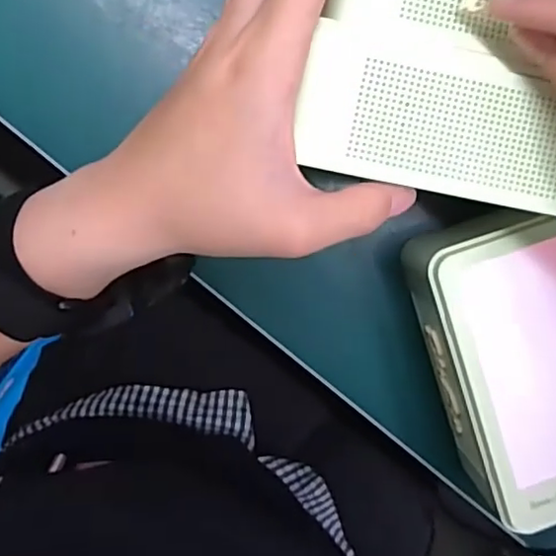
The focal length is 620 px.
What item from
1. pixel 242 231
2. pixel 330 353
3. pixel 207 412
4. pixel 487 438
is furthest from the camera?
pixel 207 412

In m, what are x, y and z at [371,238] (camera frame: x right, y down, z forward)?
(0.051, -0.024, 0.334)

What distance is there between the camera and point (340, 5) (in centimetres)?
21.2

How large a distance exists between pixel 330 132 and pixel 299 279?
0.426 feet

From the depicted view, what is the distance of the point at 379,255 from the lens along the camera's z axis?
1.103ft

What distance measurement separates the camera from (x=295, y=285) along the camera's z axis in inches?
13.30

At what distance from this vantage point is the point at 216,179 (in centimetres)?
20.5

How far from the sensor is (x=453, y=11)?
0.684ft

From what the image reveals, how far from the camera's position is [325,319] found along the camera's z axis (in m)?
0.345

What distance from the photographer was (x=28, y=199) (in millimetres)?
245

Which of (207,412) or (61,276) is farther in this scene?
(207,412)

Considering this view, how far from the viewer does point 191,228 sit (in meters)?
0.214

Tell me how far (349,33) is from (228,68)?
0.154 ft

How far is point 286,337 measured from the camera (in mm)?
343

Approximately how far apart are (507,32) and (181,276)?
0.573ft

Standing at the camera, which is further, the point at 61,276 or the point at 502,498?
the point at 502,498

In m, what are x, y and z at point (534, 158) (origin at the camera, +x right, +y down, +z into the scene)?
(0.096, -0.046, 0.228)

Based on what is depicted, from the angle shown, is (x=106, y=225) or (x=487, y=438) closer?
(x=106, y=225)

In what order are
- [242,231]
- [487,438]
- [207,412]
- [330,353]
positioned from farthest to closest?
[207,412], [330,353], [487,438], [242,231]

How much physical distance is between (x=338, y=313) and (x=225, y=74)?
17.4cm

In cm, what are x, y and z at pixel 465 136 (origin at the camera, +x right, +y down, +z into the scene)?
(7.0, -5.4, 22.7)

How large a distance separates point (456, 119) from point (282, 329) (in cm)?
15.8

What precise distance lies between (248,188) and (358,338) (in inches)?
6.43
